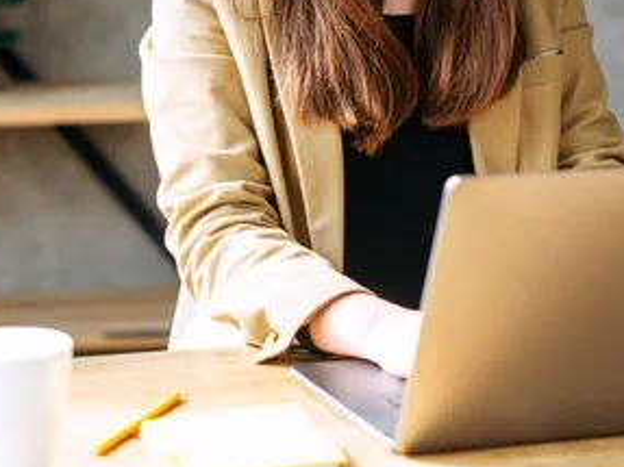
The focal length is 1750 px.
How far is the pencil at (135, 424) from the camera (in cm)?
125.7
